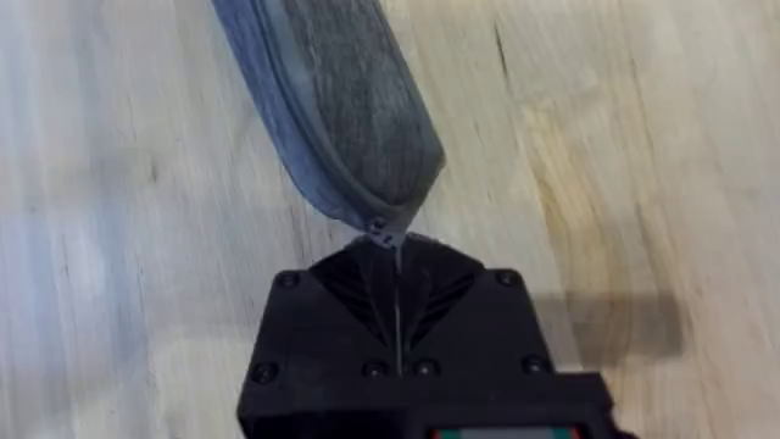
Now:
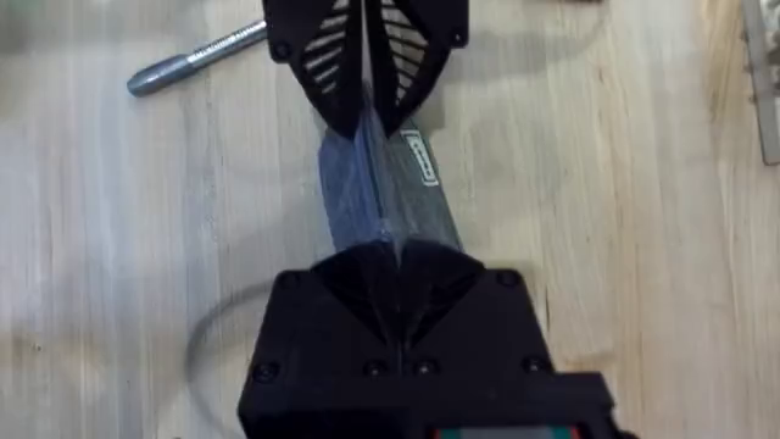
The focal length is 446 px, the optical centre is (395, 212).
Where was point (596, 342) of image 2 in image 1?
[573, 79]
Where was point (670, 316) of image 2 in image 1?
[671, 31]
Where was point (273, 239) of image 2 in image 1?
[167, 30]
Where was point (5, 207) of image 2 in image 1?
out of view
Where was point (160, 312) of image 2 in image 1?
[57, 130]
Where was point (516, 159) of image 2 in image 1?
out of view
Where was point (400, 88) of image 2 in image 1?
moved
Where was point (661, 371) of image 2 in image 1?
[669, 102]
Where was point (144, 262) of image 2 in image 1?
[37, 80]
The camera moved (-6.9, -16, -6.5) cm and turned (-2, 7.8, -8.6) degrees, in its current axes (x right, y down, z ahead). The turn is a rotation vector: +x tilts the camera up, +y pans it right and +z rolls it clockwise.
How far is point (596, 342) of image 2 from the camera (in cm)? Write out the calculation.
Same point in image 1: (573, 79)
Lens distortion: small
Without the rotation = (573, 79) rotated by (2, -7.8, 8.6) degrees = (525, 91)
Parallax in y = 91 − 342 = -251 px
Pixels from centre = 91 − 212 = -121 px
Depth = (focal length × move down − pixels from centre × move ahead) / parallax = (446 × (-16) − (-121) × (-6.5)) / (-251) = (-7136 − 786.5) / (-251) = -7922.5 / (-251) = 31.6 cm
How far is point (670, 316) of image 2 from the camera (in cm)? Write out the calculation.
Same point in image 1: (671, 31)
Lens distortion: small
Without the rotation = (671, 31) rotated by (2, -7.8, 8.6) degrees = (619, 63)
Parallax in y = 63 − 316 = -253 px
Pixels from centre = 63 − 212 = -149 px
Depth = (focal length × move down − pixels from centre × move ahead) / parallax = (446 × (-16) − (-149) × (-6.5)) / (-253) = (-7136 − 968.5) / (-253) = -8104.5 / (-253) = 32.0 cm
